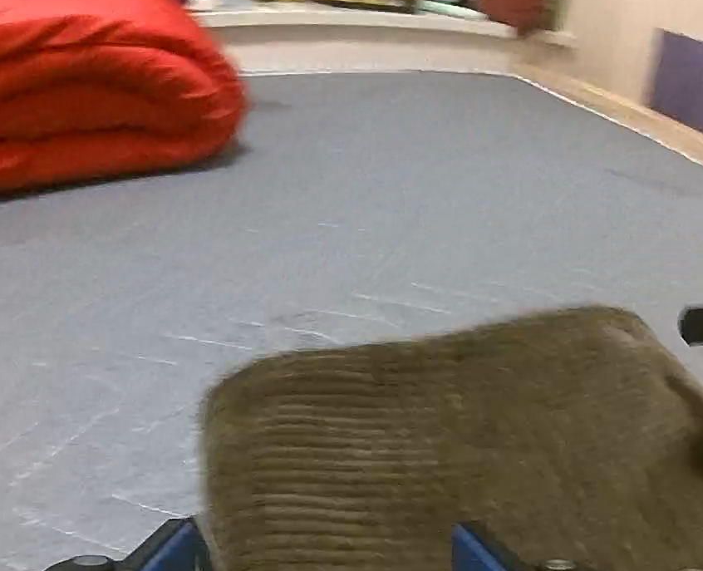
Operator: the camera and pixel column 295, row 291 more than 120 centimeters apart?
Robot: No.
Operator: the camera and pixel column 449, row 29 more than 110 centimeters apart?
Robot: Yes.
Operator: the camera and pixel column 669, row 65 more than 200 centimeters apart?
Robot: No.
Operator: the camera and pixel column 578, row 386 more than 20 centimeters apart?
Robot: Yes.
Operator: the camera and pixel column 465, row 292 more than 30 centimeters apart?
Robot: Yes.
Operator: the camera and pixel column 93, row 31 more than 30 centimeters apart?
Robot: Yes.
